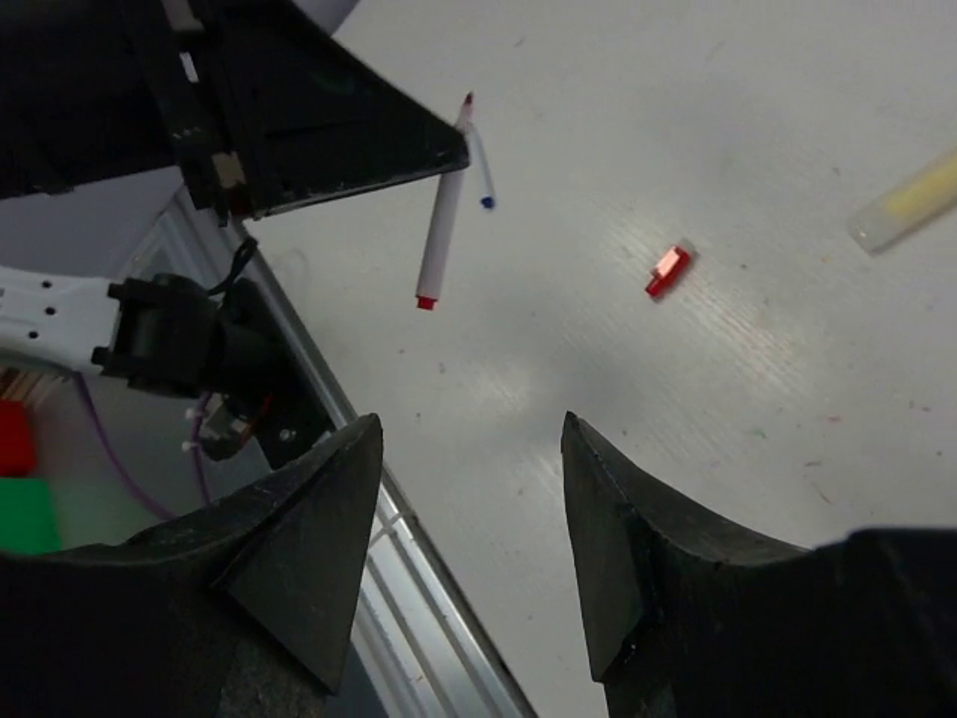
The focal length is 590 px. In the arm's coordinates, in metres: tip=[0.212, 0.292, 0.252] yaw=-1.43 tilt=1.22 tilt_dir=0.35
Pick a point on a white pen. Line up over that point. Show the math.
White pen: at (450, 183)
Going straight down, the gripper lands at: (686, 489)
Gap right in the image ≈ -0.037 m
Gap up in the image ≈ 0.107 m
Image right, in the arm's axes = (cos(yaw), sin(yaw)) = (cos(-1.43), sin(-1.43)) = (0.140, -0.990)
Image up, in the arm's axes = (-sin(yaw), cos(yaw)) = (0.990, 0.140)
Move = gap right × image right + gap up × image up = -0.037 × (0.140, -0.990) + 0.107 × (0.990, 0.140) = (0.101, 0.052) m
New position = tip + move = (0.212, 0.292) + (0.101, 0.052) = (0.313, 0.344) m
Length of the move = √(0.101² + 0.052²) = 0.114 m
Lined up before the move (within 0.02 m)? 0.114 ≥ 0.02, so no
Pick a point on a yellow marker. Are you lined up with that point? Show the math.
Yellow marker: at (929, 193)
Going straight down, the gripper lands at: (686, 489)
Gap right in the image ≈ 0.145 m
Gap up in the image ≈ 0.151 m
Image right, in the arm's axes = (cos(yaw), sin(yaw)) = (cos(-1.43), sin(-1.43)) = (0.140, -0.990)
Image up, in the arm's axes = (-sin(yaw), cos(yaw)) = (0.990, 0.140)
Move = gap right × image right + gap up × image up = 0.145 × (0.140, -0.990) + 0.151 × (0.990, 0.140) = (0.170, -0.122) m
New position = tip + move = (0.212, 0.292) + (0.170, -0.122) = (0.382, 0.170) m
Length of the move = √(0.170² + (-0.122)²) = 0.209 m
Lined up (within 0.02 m)? 0.209 ≥ 0.02, so no
